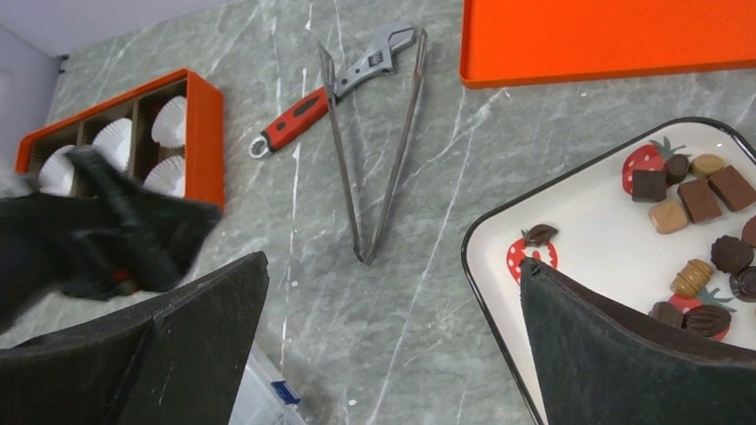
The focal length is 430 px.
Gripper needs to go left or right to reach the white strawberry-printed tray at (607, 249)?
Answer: right
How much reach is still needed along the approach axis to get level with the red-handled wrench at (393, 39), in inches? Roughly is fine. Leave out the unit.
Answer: 16
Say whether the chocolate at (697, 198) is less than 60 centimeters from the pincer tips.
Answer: Yes.
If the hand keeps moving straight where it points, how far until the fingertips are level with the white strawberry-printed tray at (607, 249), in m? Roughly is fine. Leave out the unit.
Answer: 0.14
